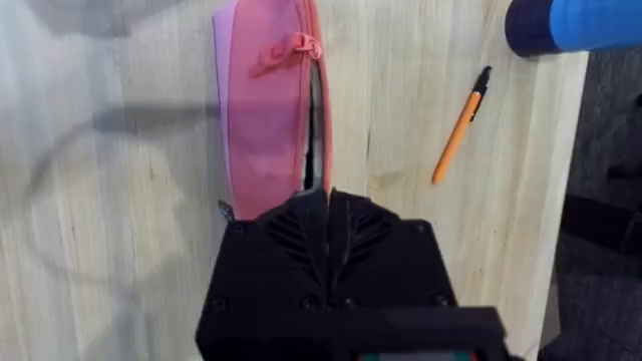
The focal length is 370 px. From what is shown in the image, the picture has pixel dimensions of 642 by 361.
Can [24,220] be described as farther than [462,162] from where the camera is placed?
No

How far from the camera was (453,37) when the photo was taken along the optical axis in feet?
1.312

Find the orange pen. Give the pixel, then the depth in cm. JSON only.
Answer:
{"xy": [458, 126], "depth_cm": 42.0}

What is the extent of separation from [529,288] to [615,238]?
3.001 feet

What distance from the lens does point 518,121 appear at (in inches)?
18.01

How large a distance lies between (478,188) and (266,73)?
31.8 centimetres

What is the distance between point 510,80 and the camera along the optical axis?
44.0cm

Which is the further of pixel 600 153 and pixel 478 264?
pixel 600 153

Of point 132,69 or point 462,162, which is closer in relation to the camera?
point 132,69

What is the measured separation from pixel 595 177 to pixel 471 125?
70.59 inches

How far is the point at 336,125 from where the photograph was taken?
372 mm

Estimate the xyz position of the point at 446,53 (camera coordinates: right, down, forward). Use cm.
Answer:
(13.3, -13.3, 40.1)

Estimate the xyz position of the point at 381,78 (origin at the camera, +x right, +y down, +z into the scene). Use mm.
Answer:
(58, -100, 379)

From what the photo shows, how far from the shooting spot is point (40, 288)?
1.010 ft

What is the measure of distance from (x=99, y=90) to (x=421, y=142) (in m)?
0.314

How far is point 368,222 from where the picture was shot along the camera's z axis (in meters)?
0.153

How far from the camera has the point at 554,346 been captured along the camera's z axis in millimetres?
1917

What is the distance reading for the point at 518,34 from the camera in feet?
1.347
